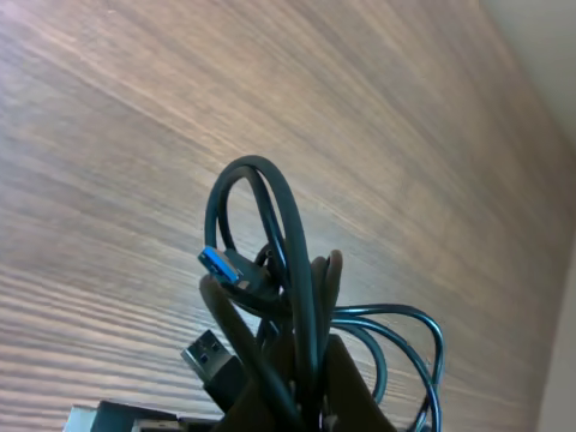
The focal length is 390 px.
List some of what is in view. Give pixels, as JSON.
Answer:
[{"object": "blue-tipped USB plug", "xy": [220, 264]}, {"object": "black USB plug", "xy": [208, 358]}]

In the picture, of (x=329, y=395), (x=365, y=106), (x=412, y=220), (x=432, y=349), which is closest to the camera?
(x=329, y=395)

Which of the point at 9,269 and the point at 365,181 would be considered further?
the point at 365,181

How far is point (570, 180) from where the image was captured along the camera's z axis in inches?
29.77

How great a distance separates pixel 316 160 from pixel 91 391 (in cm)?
25.3

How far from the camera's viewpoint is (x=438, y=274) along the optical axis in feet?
1.615

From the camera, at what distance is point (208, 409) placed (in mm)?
314

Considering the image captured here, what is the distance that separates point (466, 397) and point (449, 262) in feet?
0.700

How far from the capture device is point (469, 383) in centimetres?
55.2

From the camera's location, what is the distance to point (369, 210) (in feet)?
1.350

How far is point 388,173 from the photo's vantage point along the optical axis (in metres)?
0.427

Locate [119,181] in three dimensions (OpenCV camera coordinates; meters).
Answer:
(-0.113, -0.023, 0.269)

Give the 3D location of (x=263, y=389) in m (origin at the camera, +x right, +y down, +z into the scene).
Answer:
(-0.004, 0.029, 0.065)

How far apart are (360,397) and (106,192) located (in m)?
0.245

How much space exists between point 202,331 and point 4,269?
13.6 cm

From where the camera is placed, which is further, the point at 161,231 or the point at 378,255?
the point at 378,255

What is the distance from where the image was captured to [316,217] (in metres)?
0.370

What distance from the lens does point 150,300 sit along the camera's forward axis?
284mm
